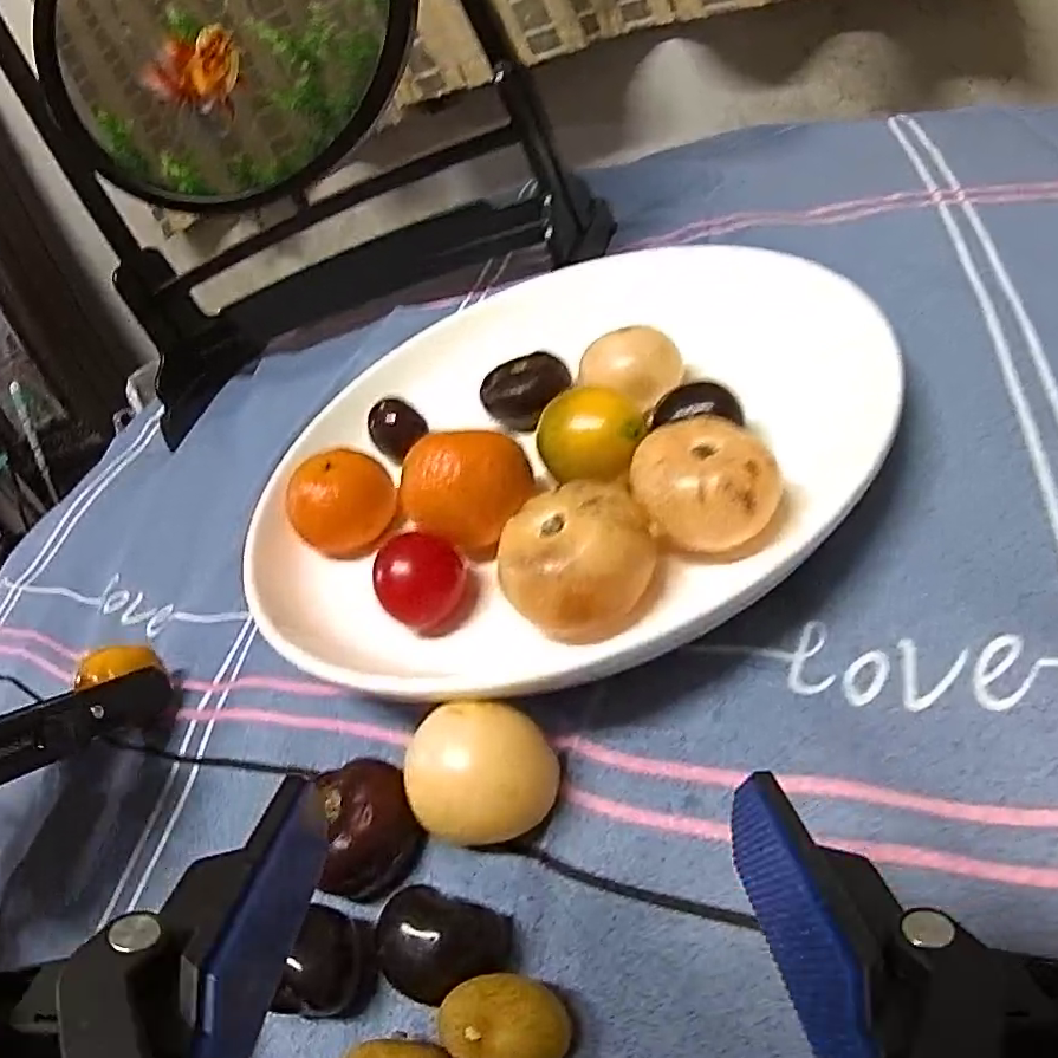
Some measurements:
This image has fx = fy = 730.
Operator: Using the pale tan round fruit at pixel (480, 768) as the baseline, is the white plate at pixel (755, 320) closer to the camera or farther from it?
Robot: farther
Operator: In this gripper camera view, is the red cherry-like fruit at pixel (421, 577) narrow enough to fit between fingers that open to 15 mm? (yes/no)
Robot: No
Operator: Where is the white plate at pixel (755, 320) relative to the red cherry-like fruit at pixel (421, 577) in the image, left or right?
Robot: right
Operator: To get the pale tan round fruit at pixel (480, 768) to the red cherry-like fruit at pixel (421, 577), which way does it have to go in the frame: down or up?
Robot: up
